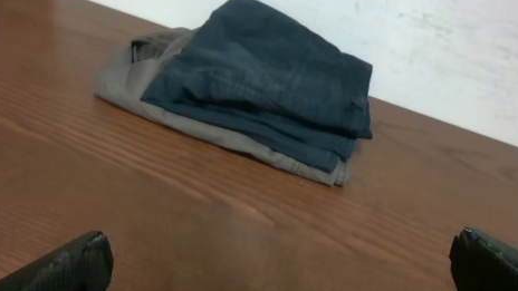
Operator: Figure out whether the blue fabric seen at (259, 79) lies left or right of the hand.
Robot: left
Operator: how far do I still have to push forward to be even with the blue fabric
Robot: 30.1 cm
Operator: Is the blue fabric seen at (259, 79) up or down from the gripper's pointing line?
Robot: down
